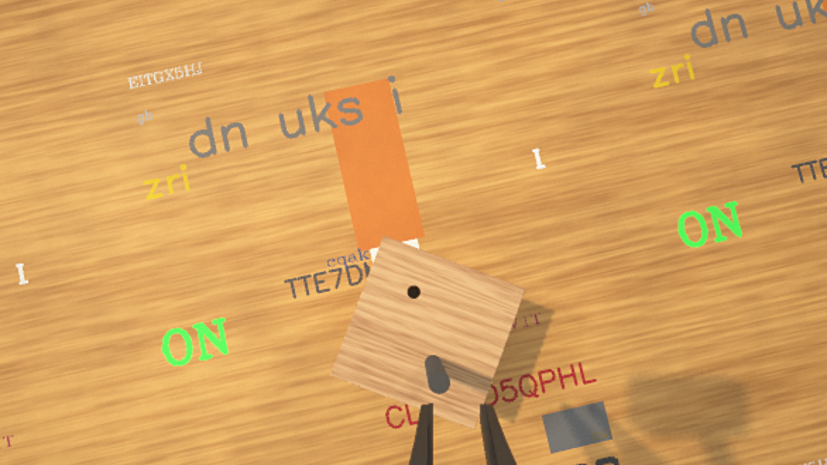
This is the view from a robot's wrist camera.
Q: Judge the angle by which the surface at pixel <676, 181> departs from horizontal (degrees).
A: 0 degrees.
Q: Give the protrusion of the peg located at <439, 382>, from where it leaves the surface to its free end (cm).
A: 5.7 cm.
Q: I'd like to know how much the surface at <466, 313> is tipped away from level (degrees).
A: 0 degrees.
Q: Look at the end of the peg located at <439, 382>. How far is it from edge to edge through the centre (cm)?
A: 0.9 cm.
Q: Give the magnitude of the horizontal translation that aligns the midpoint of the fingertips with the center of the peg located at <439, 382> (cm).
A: 0.3 cm.
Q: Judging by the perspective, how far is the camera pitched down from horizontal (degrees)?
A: 81 degrees.
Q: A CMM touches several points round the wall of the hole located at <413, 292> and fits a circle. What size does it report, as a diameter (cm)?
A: 0.8 cm.
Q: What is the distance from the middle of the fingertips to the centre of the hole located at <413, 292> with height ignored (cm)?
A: 3.9 cm.
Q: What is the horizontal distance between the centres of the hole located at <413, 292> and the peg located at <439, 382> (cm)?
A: 4.1 cm.
